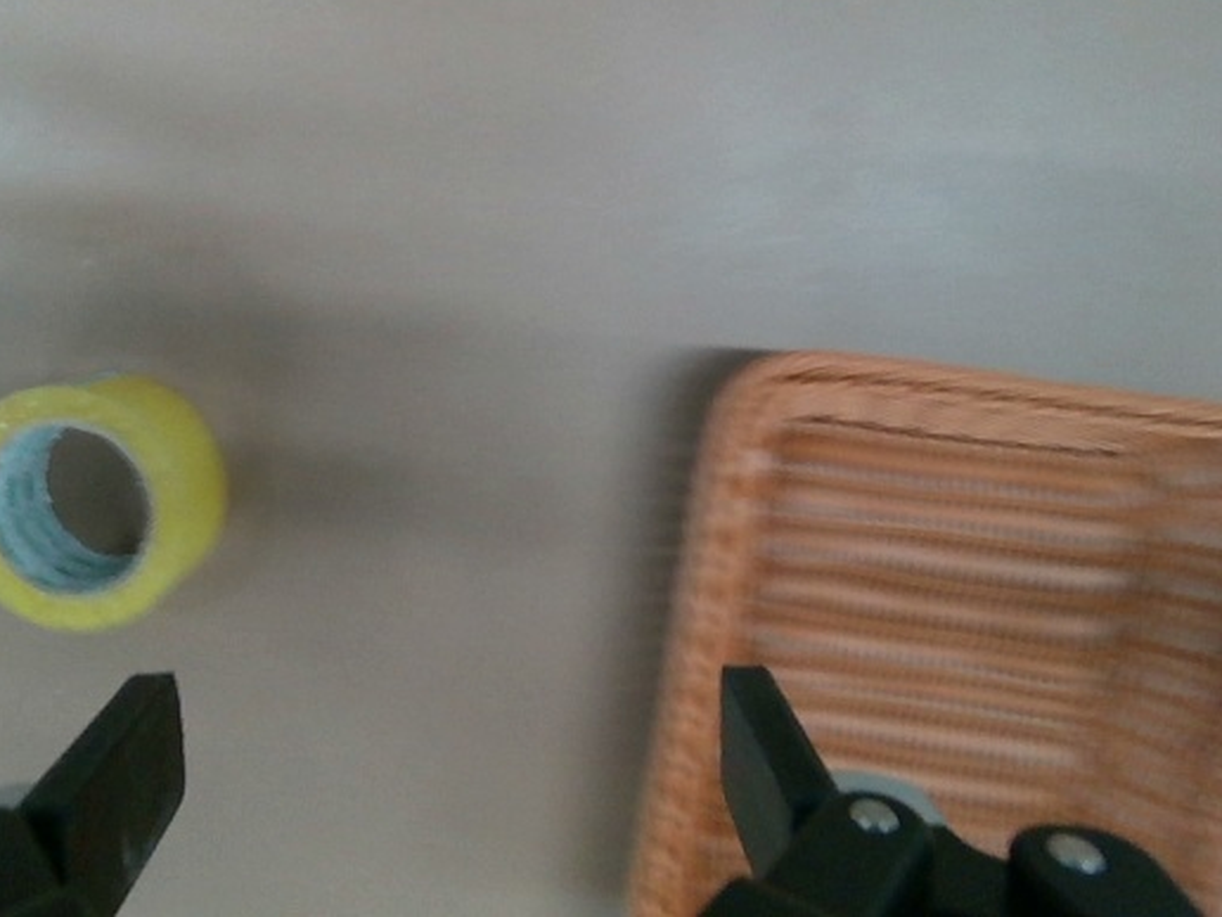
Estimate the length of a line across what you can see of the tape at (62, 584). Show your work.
Actual span: about 9.8 cm
Edge pixels: (71, 387), (106, 627)
Apparent span = sqrt((106 - 71)^2 + (627 - 387)^2) = 243 px
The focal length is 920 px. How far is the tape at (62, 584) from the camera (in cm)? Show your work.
Distance = focal length * actual span / apparent span = 920 * 9.8 / 243 = 37.1 cm
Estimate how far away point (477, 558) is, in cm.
42.6
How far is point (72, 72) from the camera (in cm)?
41.0
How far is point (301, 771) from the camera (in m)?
0.439
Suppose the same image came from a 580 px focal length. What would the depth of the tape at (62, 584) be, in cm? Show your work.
Distance = focal length * actual span / apparent span = 580 * 9.8 / 243 = 23.4 cm
